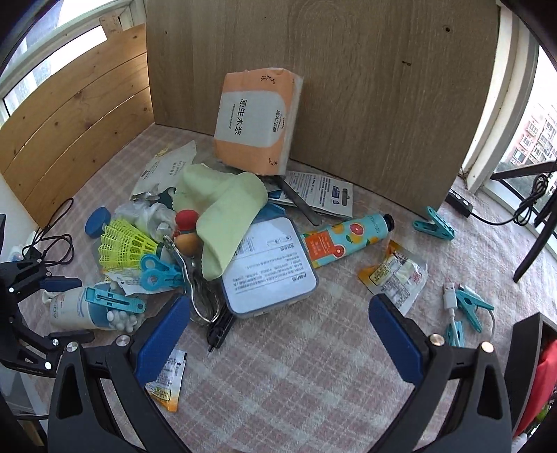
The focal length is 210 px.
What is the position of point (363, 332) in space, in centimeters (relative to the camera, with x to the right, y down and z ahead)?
(6.9, 8.2, 15.2)

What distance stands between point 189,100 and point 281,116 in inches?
8.70

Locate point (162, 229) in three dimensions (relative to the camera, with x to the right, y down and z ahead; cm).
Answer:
(-11.4, -0.3, 18.7)

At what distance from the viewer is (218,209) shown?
0.162 m

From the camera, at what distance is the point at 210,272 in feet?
0.484

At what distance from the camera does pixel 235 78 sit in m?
0.181

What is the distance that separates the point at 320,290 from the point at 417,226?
0.134 m

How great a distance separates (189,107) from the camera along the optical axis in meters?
0.302

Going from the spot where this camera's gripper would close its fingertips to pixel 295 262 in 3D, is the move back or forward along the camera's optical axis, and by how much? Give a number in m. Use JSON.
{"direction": "forward", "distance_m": 0.029}

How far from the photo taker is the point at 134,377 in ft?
0.147

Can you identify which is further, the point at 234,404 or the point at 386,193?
the point at 386,193

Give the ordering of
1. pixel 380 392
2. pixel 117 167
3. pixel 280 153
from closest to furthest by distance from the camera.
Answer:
pixel 380 392 → pixel 280 153 → pixel 117 167

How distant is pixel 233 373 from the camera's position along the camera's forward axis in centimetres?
14.1

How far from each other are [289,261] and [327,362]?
0.086m

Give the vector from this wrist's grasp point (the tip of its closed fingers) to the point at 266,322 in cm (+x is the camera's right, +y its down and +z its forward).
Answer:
(-1.2, 3.6, 3.4)

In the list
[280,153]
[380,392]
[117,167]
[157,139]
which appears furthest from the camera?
[157,139]

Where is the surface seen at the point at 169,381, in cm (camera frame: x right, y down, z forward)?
(-9.4, 12.7, 13.3)

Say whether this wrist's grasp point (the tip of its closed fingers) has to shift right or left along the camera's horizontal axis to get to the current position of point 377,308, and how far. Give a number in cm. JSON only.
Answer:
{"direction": "right", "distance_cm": 4.8}

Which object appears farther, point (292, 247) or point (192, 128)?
point (192, 128)

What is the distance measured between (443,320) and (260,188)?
0.711 feet

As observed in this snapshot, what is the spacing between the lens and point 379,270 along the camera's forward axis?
0.170 meters

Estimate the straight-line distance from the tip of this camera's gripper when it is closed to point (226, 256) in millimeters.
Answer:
47

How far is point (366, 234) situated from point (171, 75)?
1.313 ft

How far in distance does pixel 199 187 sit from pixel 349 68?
18.5 centimetres

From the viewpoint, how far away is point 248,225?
170 millimetres

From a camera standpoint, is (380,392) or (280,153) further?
(280,153)

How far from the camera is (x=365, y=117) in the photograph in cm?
18.1
